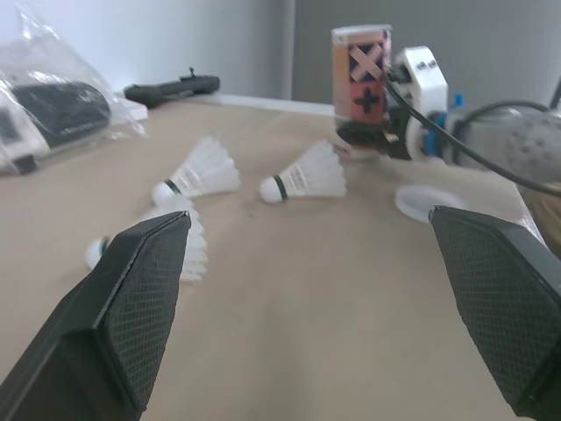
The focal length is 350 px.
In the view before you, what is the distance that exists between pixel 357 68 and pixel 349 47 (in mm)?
25

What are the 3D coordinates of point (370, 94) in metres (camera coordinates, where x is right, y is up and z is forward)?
(0.106, 0.138, 0.411)

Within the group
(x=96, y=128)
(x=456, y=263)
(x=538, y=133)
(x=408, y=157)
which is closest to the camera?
(x=456, y=263)

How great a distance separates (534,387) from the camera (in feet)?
0.197

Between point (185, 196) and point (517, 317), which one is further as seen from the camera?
point (185, 196)

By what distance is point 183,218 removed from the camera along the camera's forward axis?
94 millimetres

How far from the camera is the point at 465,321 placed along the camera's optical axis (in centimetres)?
8.2

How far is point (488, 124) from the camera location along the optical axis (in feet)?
0.966

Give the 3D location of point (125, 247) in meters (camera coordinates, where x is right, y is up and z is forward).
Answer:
(-0.031, -0.008, 0.069)

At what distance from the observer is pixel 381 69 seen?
40.0 centimetres

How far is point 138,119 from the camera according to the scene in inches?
24.54

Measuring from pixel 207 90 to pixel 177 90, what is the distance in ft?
0.264

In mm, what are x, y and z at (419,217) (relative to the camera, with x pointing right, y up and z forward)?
(133, -7, 332)

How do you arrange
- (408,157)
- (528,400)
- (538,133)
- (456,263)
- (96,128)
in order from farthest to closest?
1. (96,128)
2. (408,157)
3. (538,133)
4. (456,263)
5. (528,400)

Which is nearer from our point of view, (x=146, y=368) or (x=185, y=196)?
(x=146, y=368)

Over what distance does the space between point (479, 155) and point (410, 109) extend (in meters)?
0.078

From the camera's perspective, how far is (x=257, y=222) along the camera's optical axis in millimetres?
321

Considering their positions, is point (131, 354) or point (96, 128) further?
point (96, 128)

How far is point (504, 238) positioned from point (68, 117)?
1.664 feet

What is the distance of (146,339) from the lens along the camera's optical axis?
0.068 m

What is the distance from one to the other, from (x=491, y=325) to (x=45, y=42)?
2.066ft

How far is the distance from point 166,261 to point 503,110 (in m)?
0.330

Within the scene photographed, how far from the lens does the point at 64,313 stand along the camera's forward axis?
56 mm
